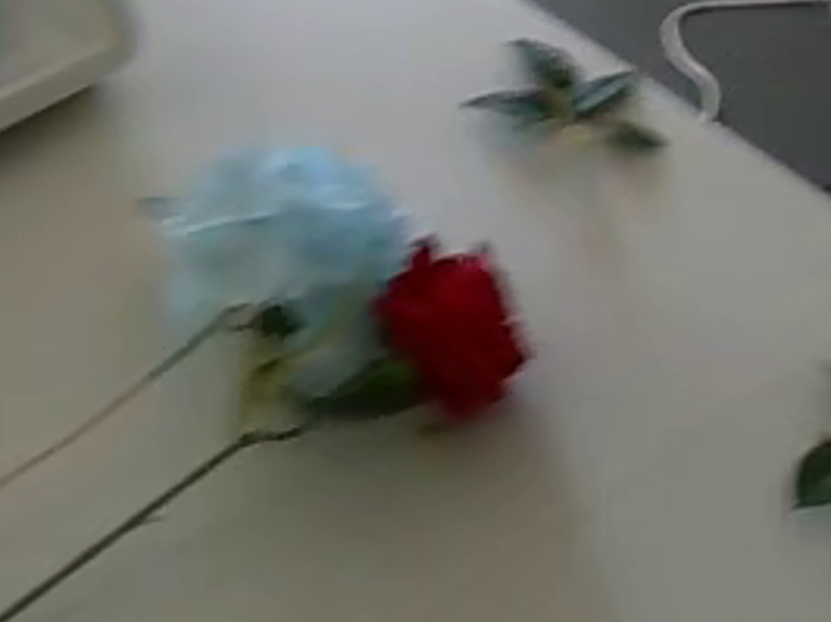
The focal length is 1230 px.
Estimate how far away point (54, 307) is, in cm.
71.1
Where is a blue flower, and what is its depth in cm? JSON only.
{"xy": [320, 239], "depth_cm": 58.5}
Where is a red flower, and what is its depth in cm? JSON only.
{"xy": [460, 336], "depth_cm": 57.3}
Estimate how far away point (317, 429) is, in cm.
61.9
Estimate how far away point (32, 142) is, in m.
0.825
